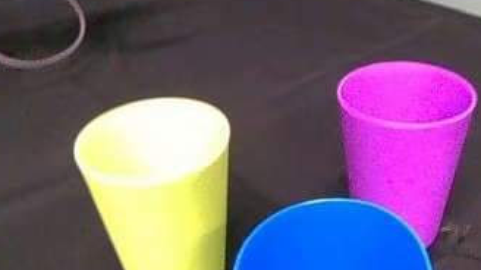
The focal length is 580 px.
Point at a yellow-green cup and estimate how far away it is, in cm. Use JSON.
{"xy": [151, 159], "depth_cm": 26.8}
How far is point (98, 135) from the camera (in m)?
0.247
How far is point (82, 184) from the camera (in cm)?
34.9
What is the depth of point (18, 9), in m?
0.611
